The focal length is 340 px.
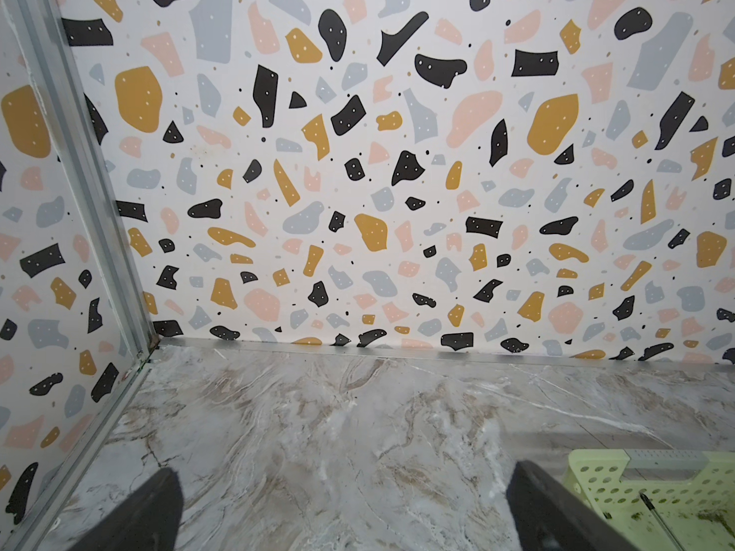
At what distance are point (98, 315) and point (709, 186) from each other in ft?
2.785

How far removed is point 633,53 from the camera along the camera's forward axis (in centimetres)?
41.3

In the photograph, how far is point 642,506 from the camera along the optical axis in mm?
367

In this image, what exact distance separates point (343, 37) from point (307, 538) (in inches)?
19.18

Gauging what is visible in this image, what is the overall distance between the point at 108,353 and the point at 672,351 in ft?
3.040

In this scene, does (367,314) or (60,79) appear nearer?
(60,79)

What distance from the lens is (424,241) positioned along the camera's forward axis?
1.643 ft

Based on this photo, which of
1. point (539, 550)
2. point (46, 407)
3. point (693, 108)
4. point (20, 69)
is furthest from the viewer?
point (693, 108)

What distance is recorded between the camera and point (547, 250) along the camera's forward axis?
1.713 ft

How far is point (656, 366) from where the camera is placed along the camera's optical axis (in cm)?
59.5

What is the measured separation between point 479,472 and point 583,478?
4.05 inches

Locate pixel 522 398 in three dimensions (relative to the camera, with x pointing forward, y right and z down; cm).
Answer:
(49.5, 22.1, 16.7)

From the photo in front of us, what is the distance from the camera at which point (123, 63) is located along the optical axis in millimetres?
370

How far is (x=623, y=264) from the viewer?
1.769 feet

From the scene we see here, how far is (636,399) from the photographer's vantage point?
0.516 m

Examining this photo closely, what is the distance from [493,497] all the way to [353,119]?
0.436 meters

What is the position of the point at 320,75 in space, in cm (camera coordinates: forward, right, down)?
(39.5, -5.5, -21.3)

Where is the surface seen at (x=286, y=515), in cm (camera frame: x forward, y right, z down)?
(32.8, -8.3, 22.9)

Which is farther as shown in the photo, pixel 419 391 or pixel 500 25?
pixel 419 391

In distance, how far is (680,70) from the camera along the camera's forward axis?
425mm

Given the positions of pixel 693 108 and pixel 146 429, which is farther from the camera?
pixel 693 108

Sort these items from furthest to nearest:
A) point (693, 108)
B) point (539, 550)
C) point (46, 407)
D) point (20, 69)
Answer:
1. point (693, 108)
2. point (46, 407)
3. point (20, 69)
4. point (539, 550)

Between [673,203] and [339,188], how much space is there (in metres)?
0.458
